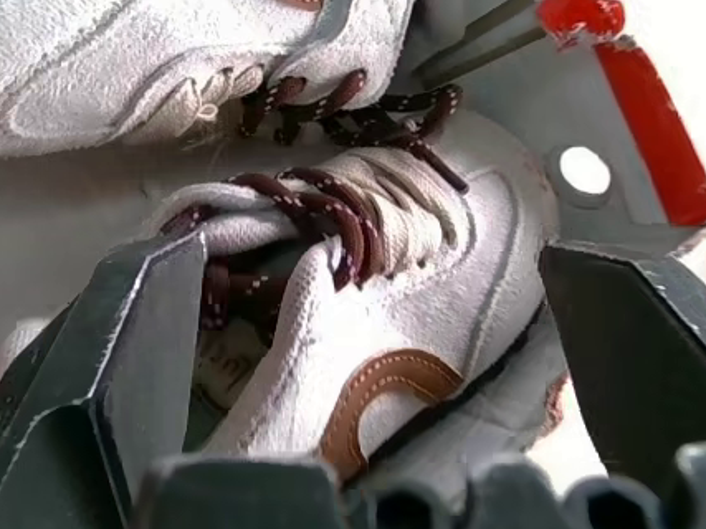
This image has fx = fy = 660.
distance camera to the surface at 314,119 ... 16.8 cm
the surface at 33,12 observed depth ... 10.6 cm
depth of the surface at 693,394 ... 6.9 cm
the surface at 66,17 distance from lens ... 10.9 cm
